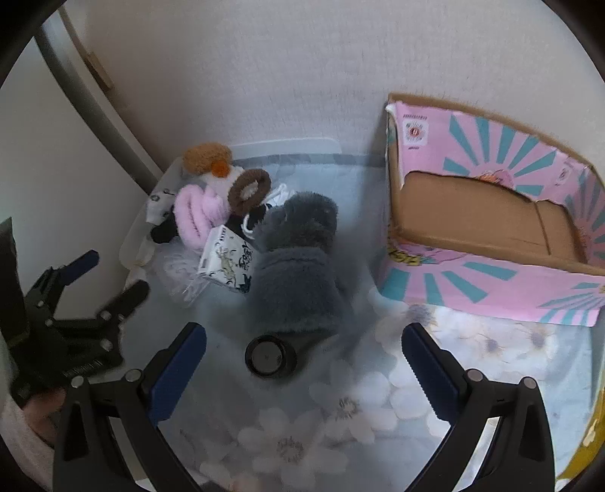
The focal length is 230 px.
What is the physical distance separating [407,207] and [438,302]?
10.0 centimetres

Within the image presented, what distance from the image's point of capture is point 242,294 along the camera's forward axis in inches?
8.08

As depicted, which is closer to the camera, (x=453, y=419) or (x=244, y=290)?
(x=453, y=419)

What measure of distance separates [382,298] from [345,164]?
158 millimetres

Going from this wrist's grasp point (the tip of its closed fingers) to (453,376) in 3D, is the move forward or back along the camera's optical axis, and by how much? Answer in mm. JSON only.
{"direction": "back", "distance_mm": 69}

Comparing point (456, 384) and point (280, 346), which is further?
point (280, 346)

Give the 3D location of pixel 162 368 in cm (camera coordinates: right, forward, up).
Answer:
(-4.9, 6.3, -4.0)

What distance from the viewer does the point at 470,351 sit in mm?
139

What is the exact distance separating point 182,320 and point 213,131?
23.9 cm

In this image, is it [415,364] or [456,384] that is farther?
[415,364]

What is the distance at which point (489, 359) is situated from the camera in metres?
0.131

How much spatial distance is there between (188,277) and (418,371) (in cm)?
22.1

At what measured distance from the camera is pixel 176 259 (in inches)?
9.30

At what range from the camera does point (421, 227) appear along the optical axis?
195 mm

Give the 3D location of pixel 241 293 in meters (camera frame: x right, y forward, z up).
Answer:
(-0.055, 0.206, -0.037)

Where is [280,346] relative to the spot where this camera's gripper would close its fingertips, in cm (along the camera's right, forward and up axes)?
(-1.6, 2.9, -3.0)

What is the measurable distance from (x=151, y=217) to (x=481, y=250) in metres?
0.328

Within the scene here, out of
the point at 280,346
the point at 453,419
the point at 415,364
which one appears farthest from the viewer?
the point at 280,346

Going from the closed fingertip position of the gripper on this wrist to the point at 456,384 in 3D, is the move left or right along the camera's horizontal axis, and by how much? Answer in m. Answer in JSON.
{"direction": "right", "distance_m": 0.051}

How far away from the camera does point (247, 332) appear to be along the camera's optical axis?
0.185 m

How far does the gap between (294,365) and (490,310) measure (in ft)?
0.544

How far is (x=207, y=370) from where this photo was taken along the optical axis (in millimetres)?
172

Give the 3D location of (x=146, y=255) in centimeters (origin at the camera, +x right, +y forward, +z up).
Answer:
(-19.9, 25.0, -0.3)

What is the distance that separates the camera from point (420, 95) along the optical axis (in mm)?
180

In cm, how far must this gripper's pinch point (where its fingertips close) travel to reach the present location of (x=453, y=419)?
9.5

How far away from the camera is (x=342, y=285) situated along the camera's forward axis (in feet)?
0.611

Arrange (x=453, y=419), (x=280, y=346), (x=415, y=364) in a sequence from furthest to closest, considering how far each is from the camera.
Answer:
(x=280, y=346) > (x=415, y=364) > (x=453, y=419)
